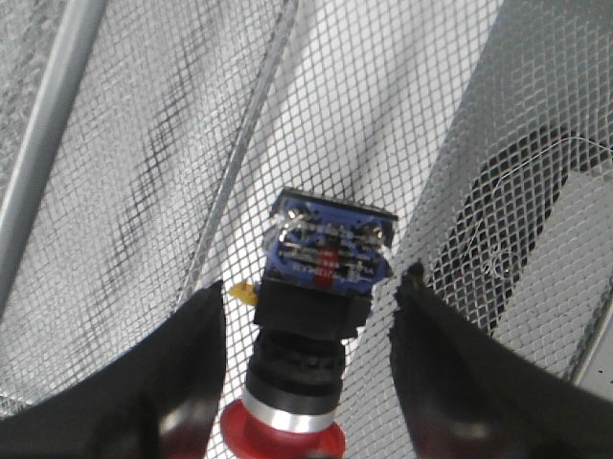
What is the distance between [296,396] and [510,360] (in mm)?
63

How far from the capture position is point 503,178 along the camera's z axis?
23.9 centimetres

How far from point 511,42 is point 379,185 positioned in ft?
0.307

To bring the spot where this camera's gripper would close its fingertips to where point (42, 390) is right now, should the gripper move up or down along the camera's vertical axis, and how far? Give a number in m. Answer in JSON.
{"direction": "down", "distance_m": 0.065}

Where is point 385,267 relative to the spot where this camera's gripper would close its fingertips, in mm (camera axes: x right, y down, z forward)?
(21, -18, 8)

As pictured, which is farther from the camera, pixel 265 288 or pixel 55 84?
pixel 55 84

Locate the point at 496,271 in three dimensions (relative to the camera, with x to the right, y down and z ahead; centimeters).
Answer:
(9.8, 3.2, 24.5)

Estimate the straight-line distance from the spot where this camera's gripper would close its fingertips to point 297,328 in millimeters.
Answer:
7

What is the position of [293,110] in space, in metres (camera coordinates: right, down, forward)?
(-0.007, -0.051, 0.240)

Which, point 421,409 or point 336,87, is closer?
point 421,409

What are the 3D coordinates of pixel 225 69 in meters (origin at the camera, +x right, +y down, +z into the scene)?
(-0.040, -0.070, 0.235)

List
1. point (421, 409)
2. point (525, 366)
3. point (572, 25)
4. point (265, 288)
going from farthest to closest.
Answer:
1. point (572, 25)
2. point (265, 288)
3. point (421, 409)
4. point (525, 366)

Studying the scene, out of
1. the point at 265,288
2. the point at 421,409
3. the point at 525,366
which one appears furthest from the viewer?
the point at 265,288

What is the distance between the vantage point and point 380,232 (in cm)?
12.7

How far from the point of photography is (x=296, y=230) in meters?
0.125

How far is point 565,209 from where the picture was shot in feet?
0.785

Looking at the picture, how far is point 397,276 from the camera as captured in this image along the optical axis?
0.823 feet

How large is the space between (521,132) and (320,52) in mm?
107

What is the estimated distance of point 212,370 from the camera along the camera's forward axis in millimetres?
103

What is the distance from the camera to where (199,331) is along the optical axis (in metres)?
0.093

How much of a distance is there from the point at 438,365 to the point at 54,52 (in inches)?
9.04

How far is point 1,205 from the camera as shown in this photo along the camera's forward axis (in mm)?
243

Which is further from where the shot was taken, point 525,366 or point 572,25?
point 572,25

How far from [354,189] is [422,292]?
142 mm

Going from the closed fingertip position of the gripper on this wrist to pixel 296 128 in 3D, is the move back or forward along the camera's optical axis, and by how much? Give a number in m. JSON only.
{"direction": "forward", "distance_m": 0.124}

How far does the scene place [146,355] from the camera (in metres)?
0.081

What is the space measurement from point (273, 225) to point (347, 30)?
0.472ft
